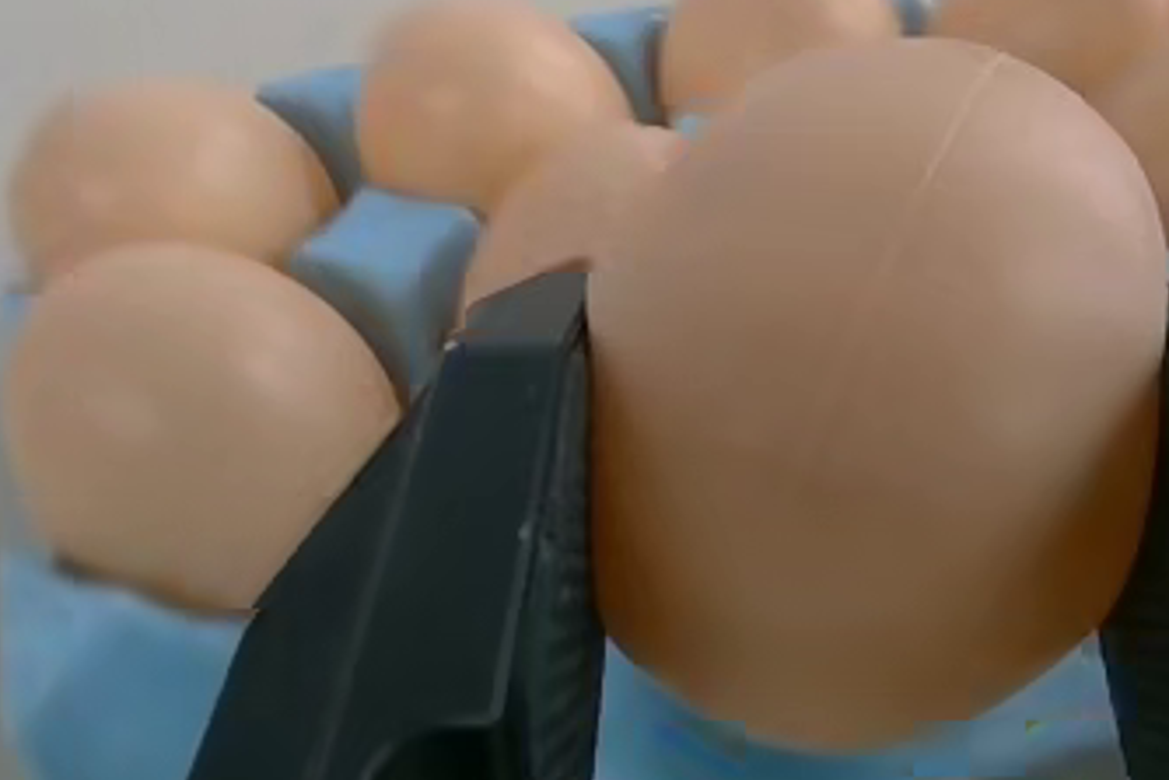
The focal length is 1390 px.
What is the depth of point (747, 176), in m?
0.082
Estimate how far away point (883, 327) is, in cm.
7.6
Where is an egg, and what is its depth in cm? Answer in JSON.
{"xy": [880, 306], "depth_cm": 7.6}
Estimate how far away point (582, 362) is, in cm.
8.3
